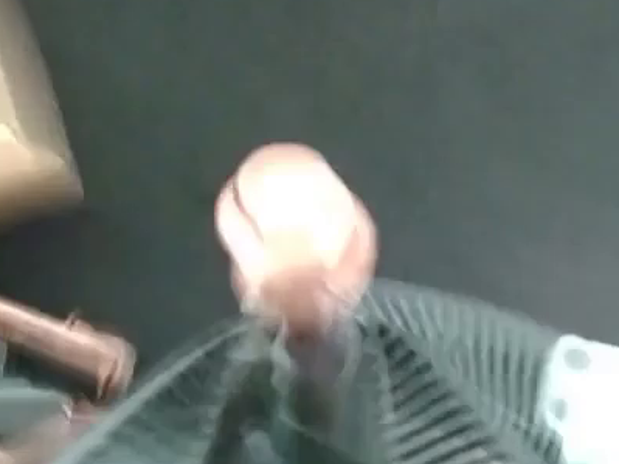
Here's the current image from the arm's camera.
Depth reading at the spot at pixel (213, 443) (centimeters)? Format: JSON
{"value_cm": 10}
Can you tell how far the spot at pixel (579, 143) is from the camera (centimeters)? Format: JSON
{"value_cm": 34}
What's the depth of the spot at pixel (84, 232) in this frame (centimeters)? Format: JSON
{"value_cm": 28}
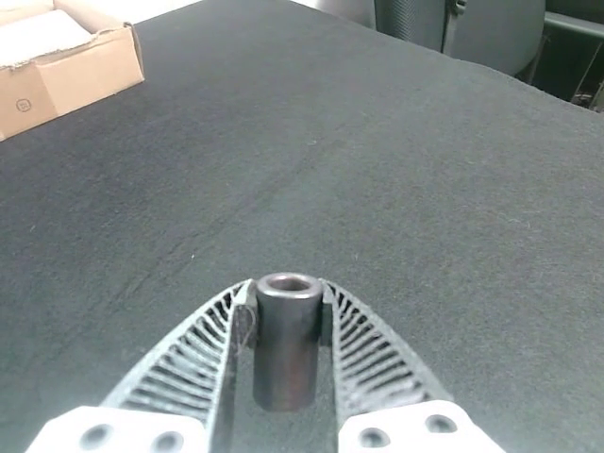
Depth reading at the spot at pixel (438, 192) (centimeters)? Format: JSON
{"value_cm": 30}
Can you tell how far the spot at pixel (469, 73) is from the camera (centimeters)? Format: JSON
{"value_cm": 42}
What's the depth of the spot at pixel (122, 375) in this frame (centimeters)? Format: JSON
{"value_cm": 21}
